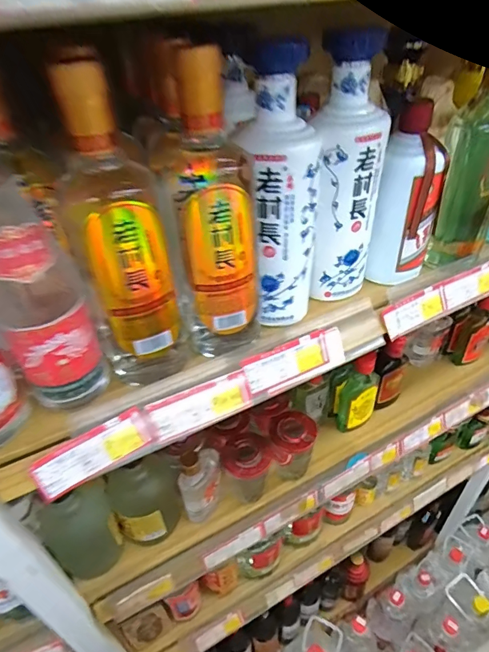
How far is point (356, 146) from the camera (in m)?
0.377
